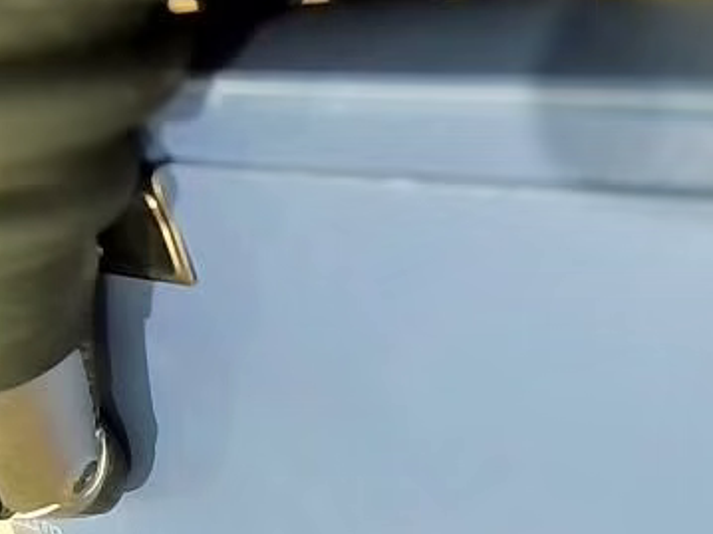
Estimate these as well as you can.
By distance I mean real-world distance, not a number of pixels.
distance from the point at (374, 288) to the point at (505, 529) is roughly three centimetres
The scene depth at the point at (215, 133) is seven centimetres.
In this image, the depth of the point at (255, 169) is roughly seven centimetres.
